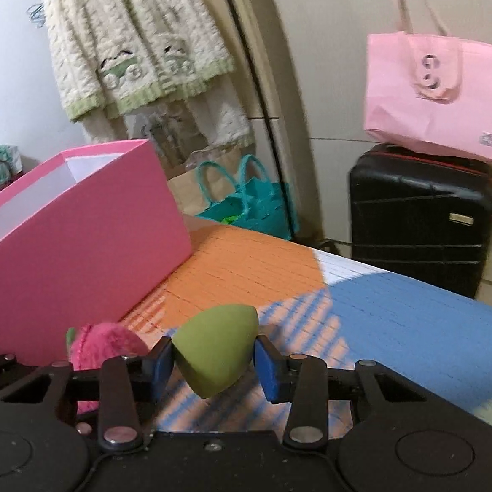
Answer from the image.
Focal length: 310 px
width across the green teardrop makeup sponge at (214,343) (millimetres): 42
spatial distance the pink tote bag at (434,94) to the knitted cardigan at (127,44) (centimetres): 81.6
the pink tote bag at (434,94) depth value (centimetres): 44.0
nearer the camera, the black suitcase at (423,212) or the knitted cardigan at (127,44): black suitcase
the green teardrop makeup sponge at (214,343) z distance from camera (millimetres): 135
